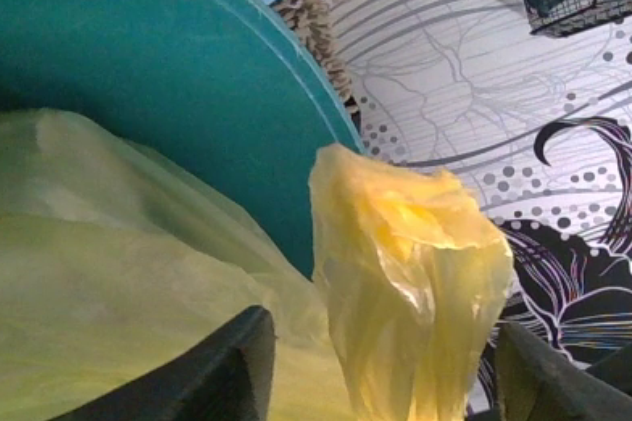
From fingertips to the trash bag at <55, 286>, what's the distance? 13.0 cm
